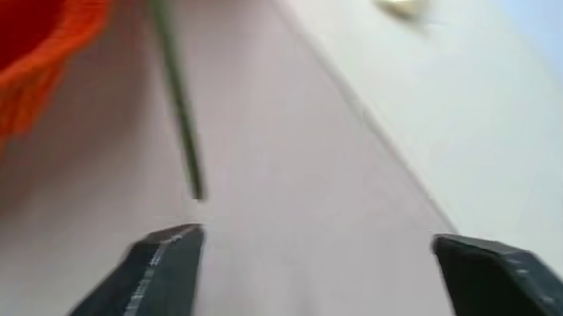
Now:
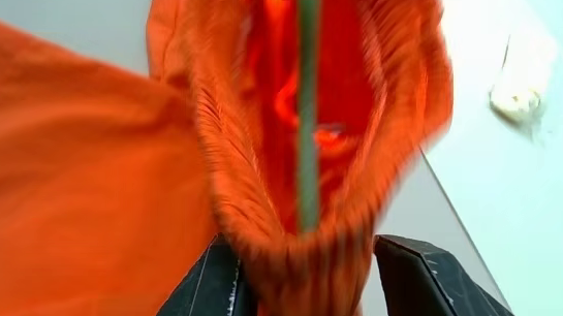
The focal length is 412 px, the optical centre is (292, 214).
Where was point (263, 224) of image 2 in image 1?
moved
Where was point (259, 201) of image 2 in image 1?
moved
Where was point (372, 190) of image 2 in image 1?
moved
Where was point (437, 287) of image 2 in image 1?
on the gripper
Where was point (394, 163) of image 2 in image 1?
moved
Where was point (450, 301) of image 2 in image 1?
on the gripper
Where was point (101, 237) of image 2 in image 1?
out of view
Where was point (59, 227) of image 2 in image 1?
out of view
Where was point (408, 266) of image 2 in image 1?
on the gripper
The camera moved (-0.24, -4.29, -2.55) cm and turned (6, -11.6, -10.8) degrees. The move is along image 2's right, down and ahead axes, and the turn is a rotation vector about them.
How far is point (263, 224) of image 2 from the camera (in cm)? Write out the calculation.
Match in image 1: it moved, so can't triangulate
Estimated depth ≈ 7.1 cm
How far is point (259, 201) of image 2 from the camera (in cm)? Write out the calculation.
Match in image 1: it moved, so can't triangulate
Estimated depth ≈ 7.5 cm
